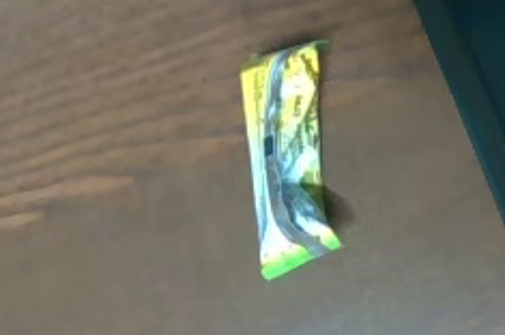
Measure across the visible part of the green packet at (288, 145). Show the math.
True span ≈ 11.2 cm
Opposite edges: (281, 52), (299, 264)
Span in pixels = √((299 - 281)² + (264 - 52)²) = 213 px
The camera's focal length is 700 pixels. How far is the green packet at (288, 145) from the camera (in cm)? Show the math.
Distance = focal length · true span / span in pixels = 700 · 11.2 / 213 = 36.8 cm
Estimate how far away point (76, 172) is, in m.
0.411
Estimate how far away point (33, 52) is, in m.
0.421
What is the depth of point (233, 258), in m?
0.392
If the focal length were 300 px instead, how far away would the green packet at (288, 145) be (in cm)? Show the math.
Distance = focal length · true span / span in pixels = 300 · 11.2 / 213 = 15.8 cm
